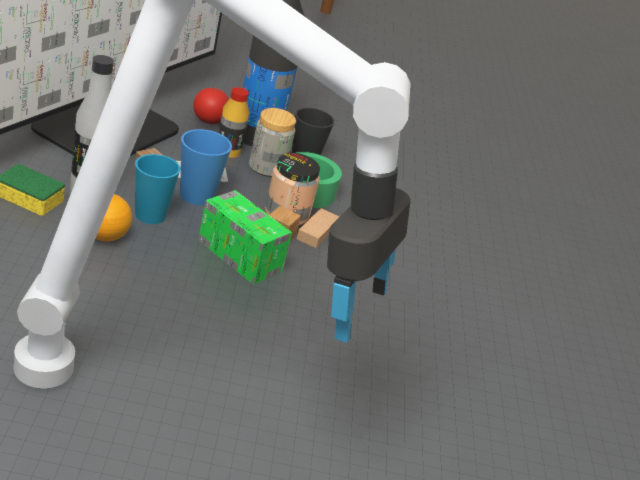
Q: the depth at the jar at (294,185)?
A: 4.8 feet
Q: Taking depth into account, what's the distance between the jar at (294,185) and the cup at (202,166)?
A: 0.5 feet
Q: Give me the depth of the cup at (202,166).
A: 4.8 feet
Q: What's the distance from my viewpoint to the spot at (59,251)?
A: 3.3 feet
